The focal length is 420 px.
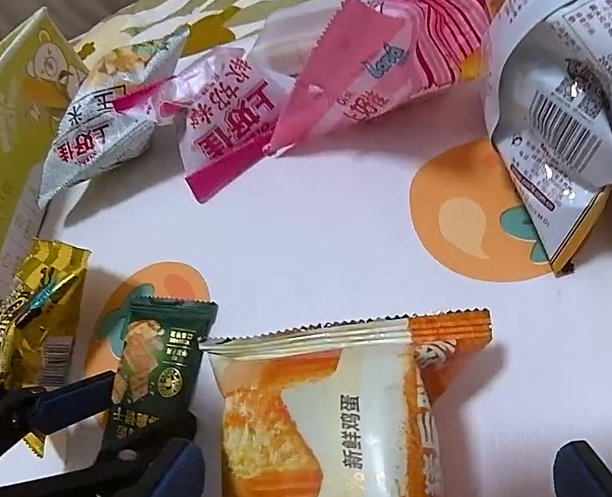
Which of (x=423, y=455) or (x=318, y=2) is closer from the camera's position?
(x=423, y=455)

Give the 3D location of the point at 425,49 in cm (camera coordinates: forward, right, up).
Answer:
(14.8, 4.3, 8.0)

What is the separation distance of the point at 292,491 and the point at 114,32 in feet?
3.860

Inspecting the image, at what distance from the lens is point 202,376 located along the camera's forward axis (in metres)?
0.170

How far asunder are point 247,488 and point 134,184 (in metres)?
0.213

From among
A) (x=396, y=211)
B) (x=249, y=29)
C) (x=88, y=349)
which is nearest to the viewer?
(x=396, y=211)

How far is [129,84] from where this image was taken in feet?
0.761

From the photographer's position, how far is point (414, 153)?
19.2cm

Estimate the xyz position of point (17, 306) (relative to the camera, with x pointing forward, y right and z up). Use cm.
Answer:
(18.8, -15.8, -2.2)

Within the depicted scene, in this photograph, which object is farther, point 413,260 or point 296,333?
point 413,260

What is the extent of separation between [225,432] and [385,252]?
0.321 ft

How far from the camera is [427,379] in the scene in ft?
0.367

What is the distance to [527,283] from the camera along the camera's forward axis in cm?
14.4

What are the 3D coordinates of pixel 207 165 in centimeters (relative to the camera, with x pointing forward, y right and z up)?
(21.9, -5.3, 4.5)

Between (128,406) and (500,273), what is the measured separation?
169 mm

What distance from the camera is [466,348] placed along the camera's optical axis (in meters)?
0.114

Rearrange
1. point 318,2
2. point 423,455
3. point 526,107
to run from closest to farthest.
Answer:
1. point 423,455
2. point 526,107
3. point 318,2

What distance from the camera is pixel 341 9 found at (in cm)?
15.3

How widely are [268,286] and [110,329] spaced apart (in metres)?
0.095

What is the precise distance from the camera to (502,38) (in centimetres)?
11.1

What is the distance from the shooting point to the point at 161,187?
0.797ft

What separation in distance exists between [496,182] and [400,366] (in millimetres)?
108

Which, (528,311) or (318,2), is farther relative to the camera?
(318,2)
